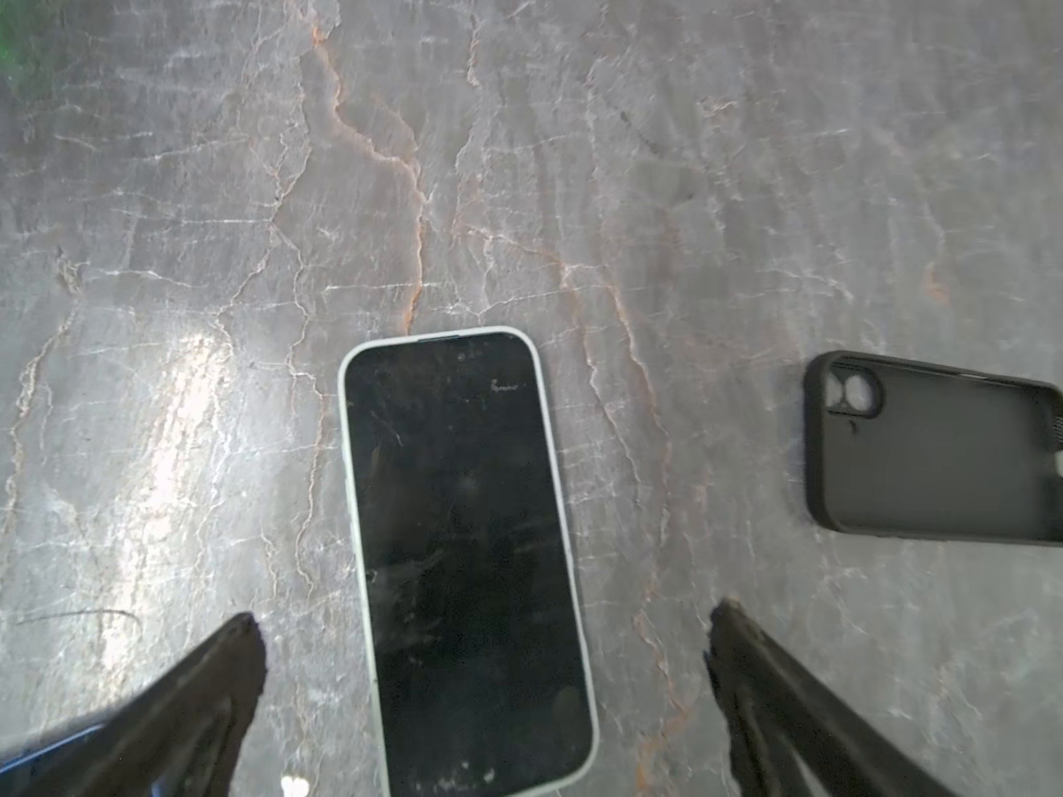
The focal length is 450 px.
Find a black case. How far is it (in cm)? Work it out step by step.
Pixel: (939, 466)
Edge pixels: (939, 539), (951, 368)
Span in the image = sqrt((951 - 939)^2 + (539 - 368)^2) = 171 px
Real span: about 7.8 cm
Depth = focal length * real span / span in the image = 450 * 7.8 / 171 = 20.5 cm
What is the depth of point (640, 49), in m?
0.221
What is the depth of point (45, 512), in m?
0.145
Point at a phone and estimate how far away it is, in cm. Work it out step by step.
Pixel: (482, 699)
Edge pixels: (358, 580), (571, 552)
Span in the image = sqrt((571 - 358)^2 + (580 - 552)^2) = 215 px
Real span: about 7.6 cm
Depth = focal length * real span / span in the image = 450 * 7.6 / 215 = 15.9 cm
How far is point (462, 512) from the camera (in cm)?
16.2
